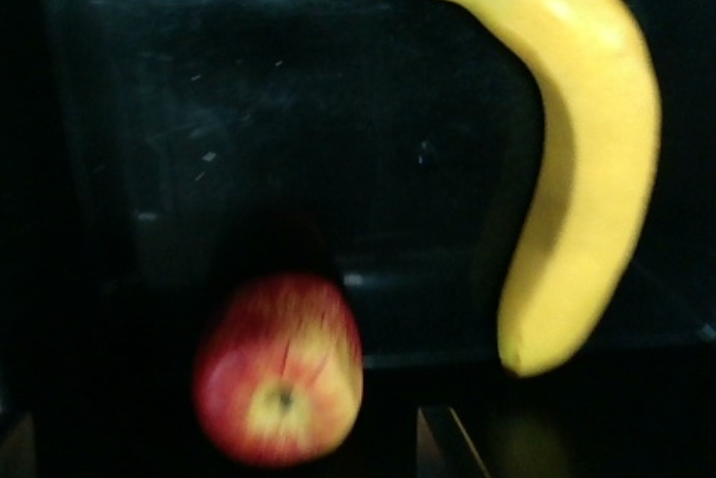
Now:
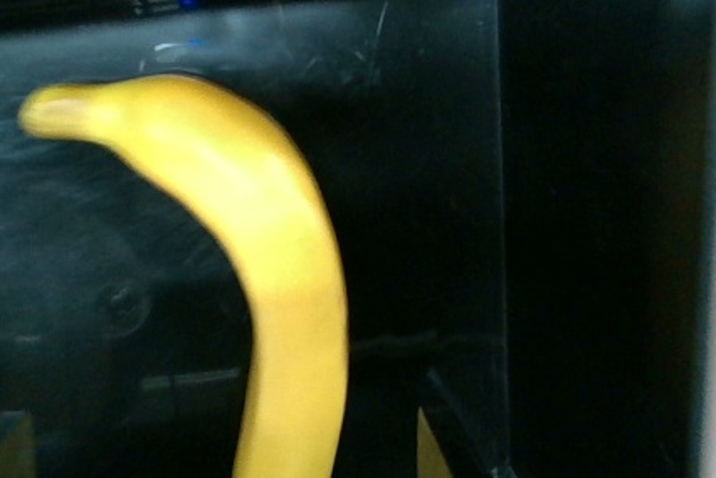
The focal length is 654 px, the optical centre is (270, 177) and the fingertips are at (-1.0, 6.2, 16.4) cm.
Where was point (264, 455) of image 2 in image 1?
[557, 281]
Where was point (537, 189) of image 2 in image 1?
out of view
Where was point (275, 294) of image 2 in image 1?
[605, 141]
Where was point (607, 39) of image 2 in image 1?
out of view
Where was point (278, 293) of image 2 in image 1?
[607, 141]
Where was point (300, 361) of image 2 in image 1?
[610, 201]
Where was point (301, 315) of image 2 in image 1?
[622, 163]
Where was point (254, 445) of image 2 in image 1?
[548, 272]
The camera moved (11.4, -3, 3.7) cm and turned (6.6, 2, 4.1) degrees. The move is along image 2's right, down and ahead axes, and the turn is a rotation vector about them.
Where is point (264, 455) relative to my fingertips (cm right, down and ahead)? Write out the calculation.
Same point in image 1: (557, 281)
Lens distortion: small
With the camera's turn undone = (557, 281) rotated by (-6.6, -2, -4.1) degrees = (546, 337)
Parallax in x = 546 − 264 = 282 px
Pixels from centre = 546 − 270 = 276 px
Depth = (focal length × move right − pixels from centre × move ahead) ÷ parallax = (654 × 11.4 − 276 × 3.7) ÷ 282 = (7455.6 − 1021.2) ÷ 282 = 6434.4 ÷ 282 = 22.8 cm
Right of the camera = (x − centre x) × depth ÷ focal length = (264 − 270) × 22.8 ÷ 654 = -0.2 cm
Down from the camera = (y − centre y) × depth ÷ focal length = (455 − 177) × 22.8 ÷ 654 = 9.7 cm
From the fingertips = (right, down, depth) − fingertips = (-0.2, 9.7, 22.8) − (-1.0, 6.2, 16.4) = (0.8, 3.5, 6.4) cm
Between the fingers? no
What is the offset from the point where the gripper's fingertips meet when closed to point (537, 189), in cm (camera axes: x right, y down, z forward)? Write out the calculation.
Same point in image 1: out of view, so can't triangulate
Depth by eye ≈ 22.6 cm
Right of the camera = (x − centre x) × depth ÷ focal length = (537 − 270) × 22.6 ÷ 654 = 9.2 cm
Down from the camera = (y − centre y) × depth ÷ focal length = (189 − 177) × 22.6 ÷ 654 = 0.4 cm
From the fingertips = (right, down, depth) − fingertips = (9.2, 0.4, 22.6) − (-1.0, 6.2, 16.4) = (10.2, -5.8, 6.2) cm
Between the fingers? no
